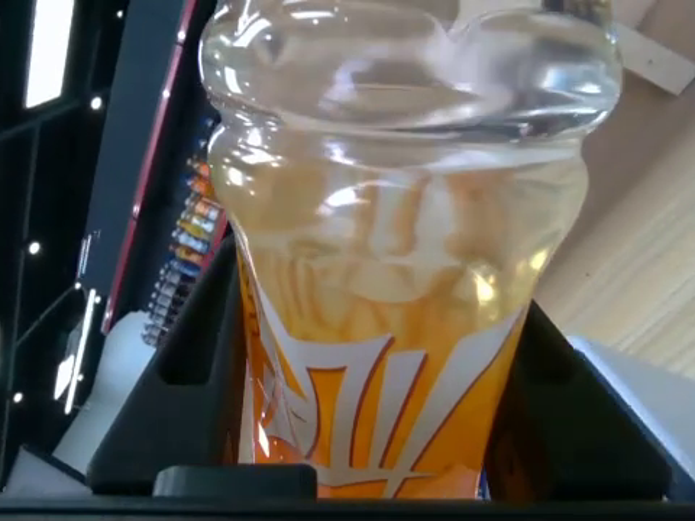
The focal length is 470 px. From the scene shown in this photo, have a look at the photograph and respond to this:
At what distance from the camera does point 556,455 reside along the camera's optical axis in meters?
0.069

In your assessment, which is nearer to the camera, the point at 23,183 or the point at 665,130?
the point at 665,130

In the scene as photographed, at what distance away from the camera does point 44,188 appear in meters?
3.361

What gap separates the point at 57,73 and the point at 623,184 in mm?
3668

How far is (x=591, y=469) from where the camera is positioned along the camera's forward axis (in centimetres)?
6.7

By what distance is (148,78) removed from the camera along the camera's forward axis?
1.788 metres

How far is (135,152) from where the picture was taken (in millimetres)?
1919

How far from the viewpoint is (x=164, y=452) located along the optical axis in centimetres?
6.6

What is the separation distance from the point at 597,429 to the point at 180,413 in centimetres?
6.3

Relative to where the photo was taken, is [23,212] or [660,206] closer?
[660,206]

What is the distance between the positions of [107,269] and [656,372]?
2.361 m

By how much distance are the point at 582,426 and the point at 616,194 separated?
289 millimetres

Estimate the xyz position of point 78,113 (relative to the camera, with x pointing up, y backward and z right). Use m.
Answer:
(1.092, -3.389, -1.995)

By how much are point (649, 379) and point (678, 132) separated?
181 mm

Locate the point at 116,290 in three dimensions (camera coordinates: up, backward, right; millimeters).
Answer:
(-138, -2133, -1071)

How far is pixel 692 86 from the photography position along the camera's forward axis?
11.50 inches

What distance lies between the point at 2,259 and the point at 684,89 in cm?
399.1

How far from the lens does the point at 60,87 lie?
3128 mm

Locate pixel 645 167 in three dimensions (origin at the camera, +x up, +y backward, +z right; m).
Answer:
(0.058, -0.304, 0.182)

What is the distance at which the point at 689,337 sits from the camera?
23.1 cm

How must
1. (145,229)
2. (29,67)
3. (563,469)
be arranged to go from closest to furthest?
(563,469)
(145,229)
(29,67)

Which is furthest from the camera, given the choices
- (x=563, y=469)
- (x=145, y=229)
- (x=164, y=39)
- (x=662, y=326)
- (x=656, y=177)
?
(x=145, y=229)

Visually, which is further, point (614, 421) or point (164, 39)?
point (164, 39)
